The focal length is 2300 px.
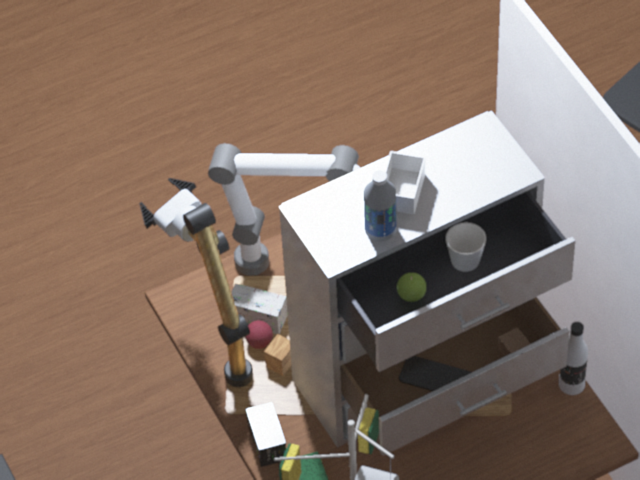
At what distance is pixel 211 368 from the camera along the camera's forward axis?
5.418m

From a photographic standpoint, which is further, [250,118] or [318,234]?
[250,118]

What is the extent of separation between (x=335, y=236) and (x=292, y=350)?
21.08 inches

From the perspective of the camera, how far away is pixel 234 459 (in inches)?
240.82

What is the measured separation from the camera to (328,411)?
5.206m

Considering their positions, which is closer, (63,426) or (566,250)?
(566,250)

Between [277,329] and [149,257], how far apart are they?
45.88 inches

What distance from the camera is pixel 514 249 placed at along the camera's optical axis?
497.5 cm

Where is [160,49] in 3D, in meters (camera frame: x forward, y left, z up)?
(7.024, 0.488, 0.582)

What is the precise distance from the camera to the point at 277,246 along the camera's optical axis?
5.632m

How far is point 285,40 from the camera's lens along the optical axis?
23.062 ft

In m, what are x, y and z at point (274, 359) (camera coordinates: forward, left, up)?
(5.360, 0.106, -0.279)

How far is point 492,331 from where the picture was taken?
17.169ft

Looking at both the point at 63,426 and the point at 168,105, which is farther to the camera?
the point at 168,105

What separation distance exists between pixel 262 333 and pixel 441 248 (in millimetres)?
609

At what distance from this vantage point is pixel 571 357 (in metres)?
5.225

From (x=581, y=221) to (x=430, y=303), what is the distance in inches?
29.82
